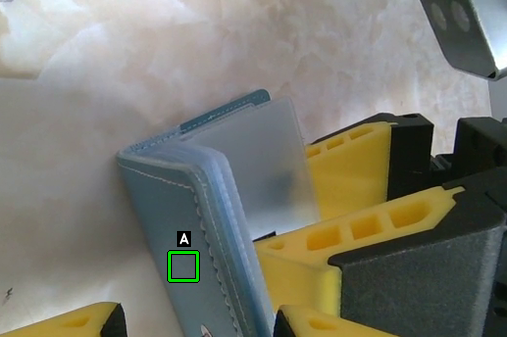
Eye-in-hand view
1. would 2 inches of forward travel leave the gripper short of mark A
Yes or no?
no
